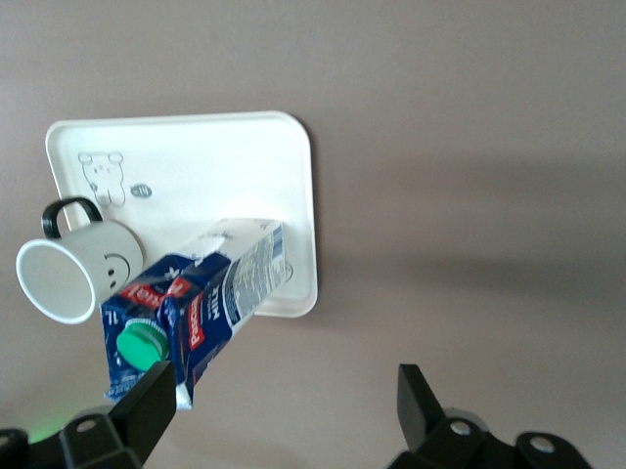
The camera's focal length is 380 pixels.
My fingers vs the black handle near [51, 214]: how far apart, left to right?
25.5 centimeters left.
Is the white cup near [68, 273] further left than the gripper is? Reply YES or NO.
YES.
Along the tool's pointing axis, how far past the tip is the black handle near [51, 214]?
Roughly 22.7 centimeters.
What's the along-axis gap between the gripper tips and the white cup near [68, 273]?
Roughly 27.5 centimeters.
